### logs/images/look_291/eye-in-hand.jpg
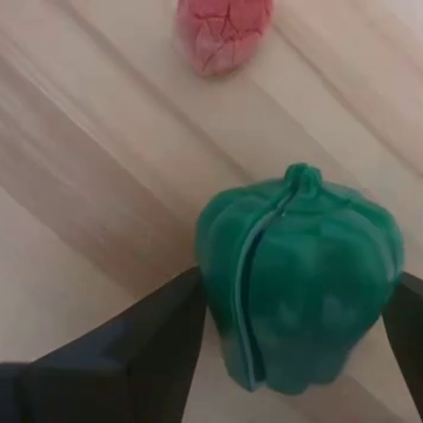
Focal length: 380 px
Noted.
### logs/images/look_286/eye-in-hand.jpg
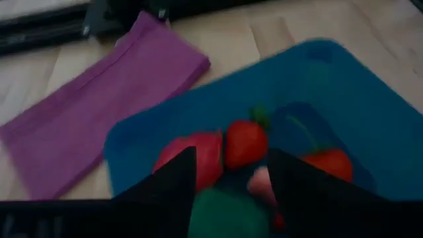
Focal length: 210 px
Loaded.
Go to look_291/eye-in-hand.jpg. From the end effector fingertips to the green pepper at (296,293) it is 2.8 centimeters.
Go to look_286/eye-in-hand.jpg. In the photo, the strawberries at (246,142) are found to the right of the gripper.
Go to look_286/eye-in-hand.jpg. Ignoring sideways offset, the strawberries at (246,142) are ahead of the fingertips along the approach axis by 4.8 centimeters.
